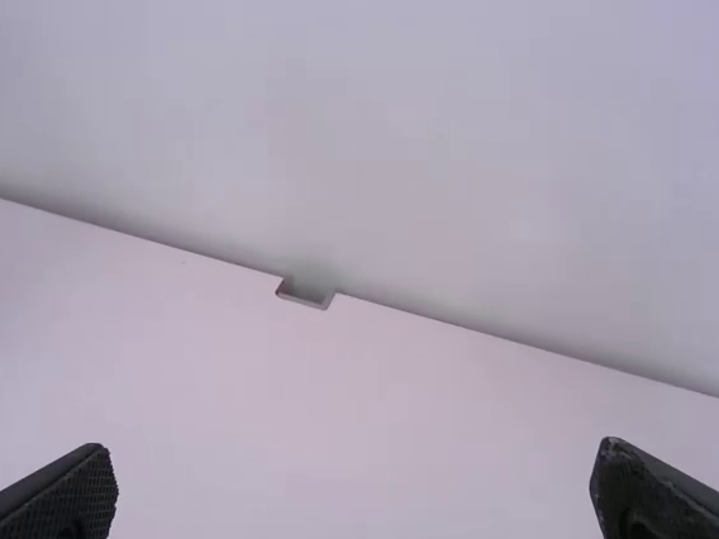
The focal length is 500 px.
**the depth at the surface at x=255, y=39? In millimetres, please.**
448

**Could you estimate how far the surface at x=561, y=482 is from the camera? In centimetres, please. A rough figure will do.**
43

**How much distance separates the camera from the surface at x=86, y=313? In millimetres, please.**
529

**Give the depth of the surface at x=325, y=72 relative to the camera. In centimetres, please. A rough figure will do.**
45

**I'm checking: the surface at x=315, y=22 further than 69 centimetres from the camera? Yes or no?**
No.

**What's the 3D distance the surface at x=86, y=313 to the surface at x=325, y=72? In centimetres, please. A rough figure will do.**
36

